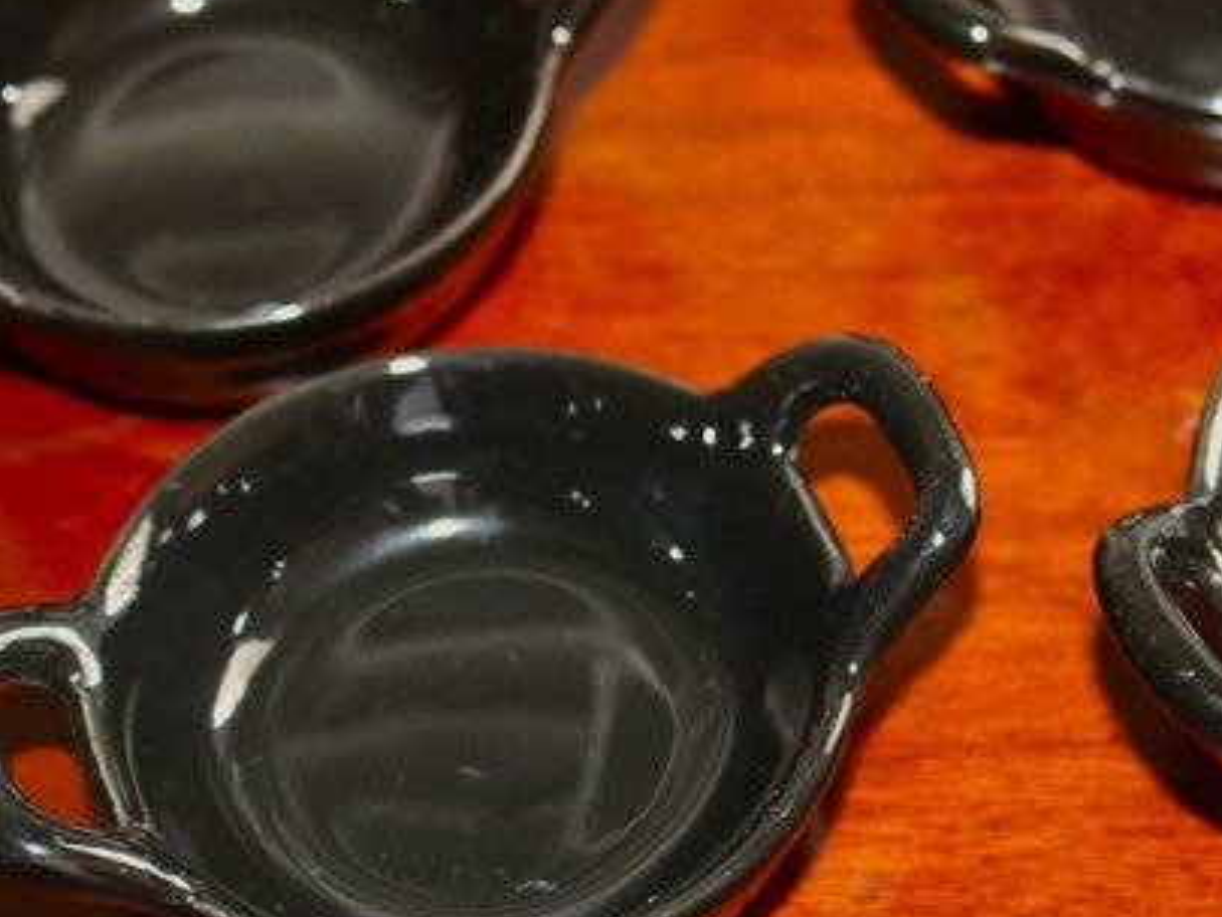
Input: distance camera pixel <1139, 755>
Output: Approximately 58.6 centimetres.
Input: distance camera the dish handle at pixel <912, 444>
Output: Approximately 56.3 centimetres.
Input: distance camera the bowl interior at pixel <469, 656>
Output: Approximately 58.7 centimetres.
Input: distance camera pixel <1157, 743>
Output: Approximately 58.7 centimetres.
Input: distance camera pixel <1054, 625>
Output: Approximately 60.0 centimetres.
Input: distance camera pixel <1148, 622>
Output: Approximately 54.2 centimetres.
